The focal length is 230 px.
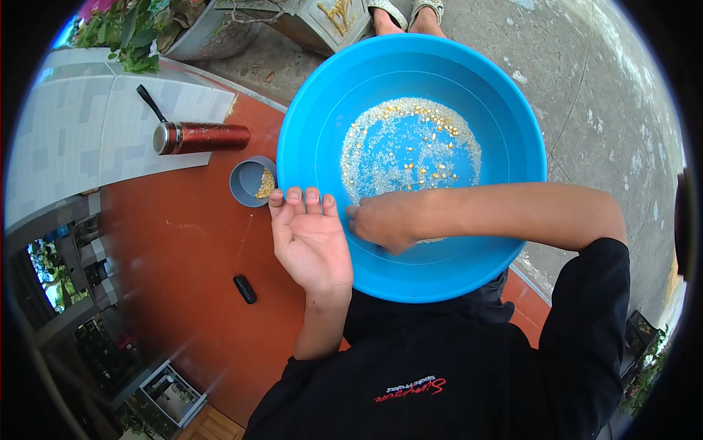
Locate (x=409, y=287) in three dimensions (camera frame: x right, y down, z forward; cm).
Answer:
(8.3, 8.6, 29.6)

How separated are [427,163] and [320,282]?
28.3 centimetres

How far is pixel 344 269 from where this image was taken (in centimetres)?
26.4

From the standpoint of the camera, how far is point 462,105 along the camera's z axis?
1.048 ft

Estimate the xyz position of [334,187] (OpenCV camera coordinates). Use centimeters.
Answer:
(-2.7, -6.8, 39.9)

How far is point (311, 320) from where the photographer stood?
290 millimetres

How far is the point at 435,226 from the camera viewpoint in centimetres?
23.6

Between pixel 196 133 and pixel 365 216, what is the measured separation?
1.319 feet

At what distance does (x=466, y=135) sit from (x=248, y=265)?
0.724 metres

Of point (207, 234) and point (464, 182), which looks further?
point (207, 234)

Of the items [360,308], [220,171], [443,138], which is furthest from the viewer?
[220,171]

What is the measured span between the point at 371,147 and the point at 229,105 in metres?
0.482

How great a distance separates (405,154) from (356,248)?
0.626 ft

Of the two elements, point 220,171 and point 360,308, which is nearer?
point 360,308

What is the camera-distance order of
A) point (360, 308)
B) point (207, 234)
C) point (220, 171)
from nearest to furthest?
point (360, 308) < point (220, 171) < point (207, 234)

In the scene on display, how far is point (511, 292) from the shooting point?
1.636ft

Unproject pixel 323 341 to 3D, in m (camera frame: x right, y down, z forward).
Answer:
(-0.039, 0.179, 0.312)

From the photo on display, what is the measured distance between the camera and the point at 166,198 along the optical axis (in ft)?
2.482

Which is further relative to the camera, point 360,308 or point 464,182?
point 360,308

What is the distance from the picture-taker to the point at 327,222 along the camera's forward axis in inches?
11.31

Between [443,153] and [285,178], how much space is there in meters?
0.277

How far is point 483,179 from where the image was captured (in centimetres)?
35.6

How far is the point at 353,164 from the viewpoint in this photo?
41.6cm
